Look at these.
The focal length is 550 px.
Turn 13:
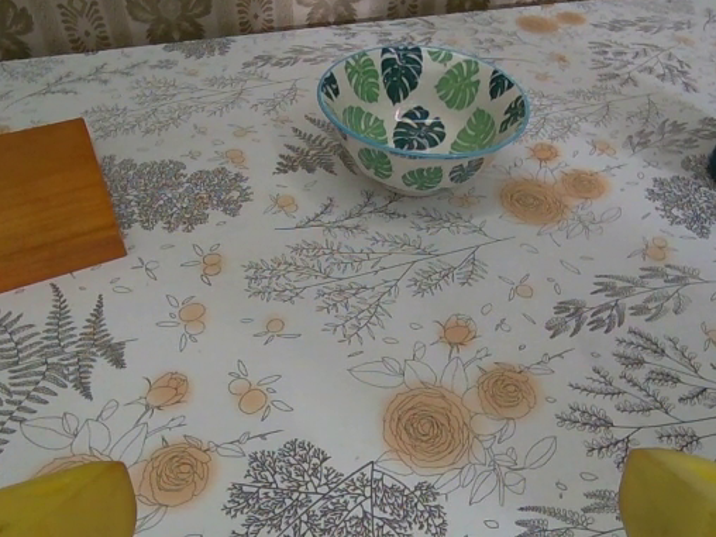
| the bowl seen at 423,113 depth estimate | 374mm. |
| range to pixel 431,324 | 275mm. |
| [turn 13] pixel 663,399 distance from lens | 249mm. |
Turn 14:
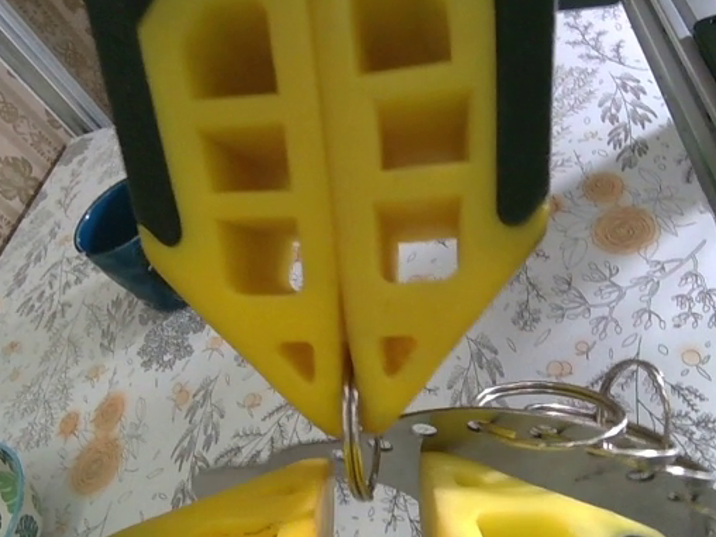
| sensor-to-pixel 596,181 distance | 381mm. |
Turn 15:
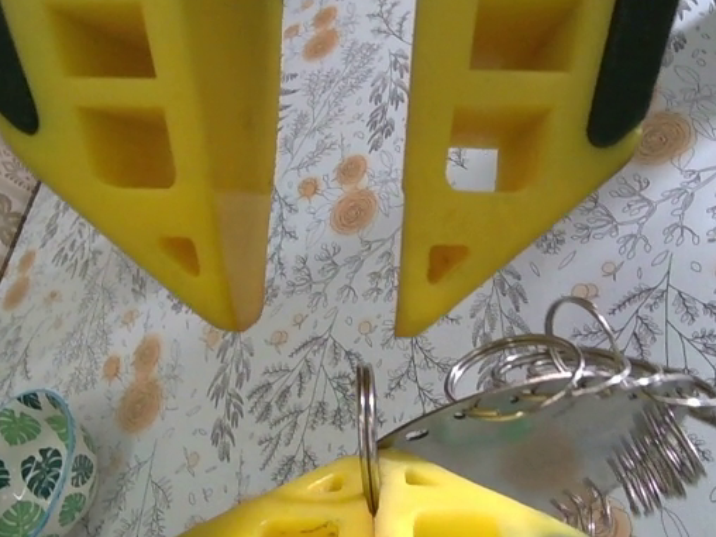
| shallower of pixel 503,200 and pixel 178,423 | Pixel 503,200. |
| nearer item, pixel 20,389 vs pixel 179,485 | Pixel 179,485. |
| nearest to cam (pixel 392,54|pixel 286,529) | Pixel 286,529. |
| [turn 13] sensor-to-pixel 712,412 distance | 245mm. |
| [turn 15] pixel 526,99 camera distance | 59mm. |
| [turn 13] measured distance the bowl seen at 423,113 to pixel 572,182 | 109mm. |
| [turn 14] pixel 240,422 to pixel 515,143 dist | 346mm. |
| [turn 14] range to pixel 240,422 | 371mm. |
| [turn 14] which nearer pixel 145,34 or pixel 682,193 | Pixel 145,34. |
